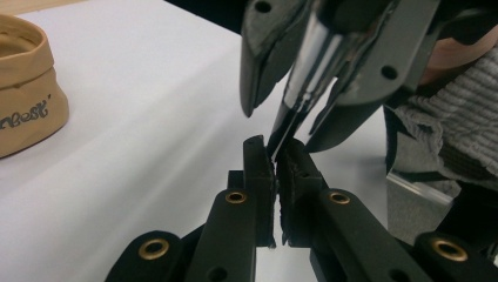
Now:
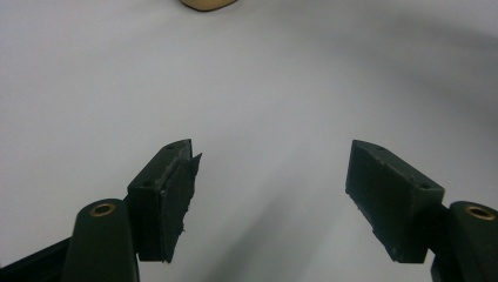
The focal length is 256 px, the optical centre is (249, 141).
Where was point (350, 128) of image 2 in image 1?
out of view
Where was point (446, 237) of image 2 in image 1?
on the gripper
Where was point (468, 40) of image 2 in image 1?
[325, 156]
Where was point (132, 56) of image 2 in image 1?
out of view
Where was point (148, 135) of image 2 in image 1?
out of view
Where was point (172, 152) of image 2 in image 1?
on the gripper
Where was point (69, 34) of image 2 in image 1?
out of view
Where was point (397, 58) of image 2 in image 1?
hidden
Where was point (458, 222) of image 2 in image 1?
on the gripper
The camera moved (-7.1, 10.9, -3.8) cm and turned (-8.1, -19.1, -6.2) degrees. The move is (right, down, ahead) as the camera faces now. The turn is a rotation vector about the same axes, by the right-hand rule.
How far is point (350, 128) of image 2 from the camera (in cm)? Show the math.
In image 1: out of view, so can't triangulate
Estimated depth ≈ 20.8 cm
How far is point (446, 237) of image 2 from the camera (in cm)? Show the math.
In image 1: it moves with the camera, so can't triangulate
Estimated depth ≈ 6.4 cm
